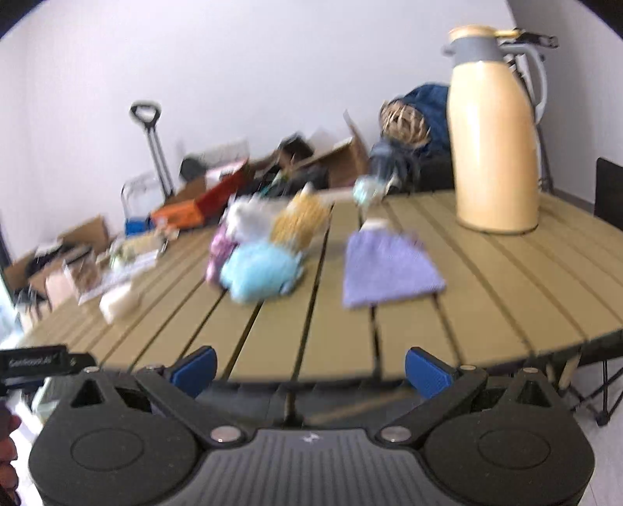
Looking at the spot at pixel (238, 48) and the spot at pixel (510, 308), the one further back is the spot at pixel (238, 48).
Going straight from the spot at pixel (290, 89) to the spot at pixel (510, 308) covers 120 cm.
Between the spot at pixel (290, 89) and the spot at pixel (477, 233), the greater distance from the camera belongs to the spot at pixel (290, 89).
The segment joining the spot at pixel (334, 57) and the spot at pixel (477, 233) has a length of 106 cm.
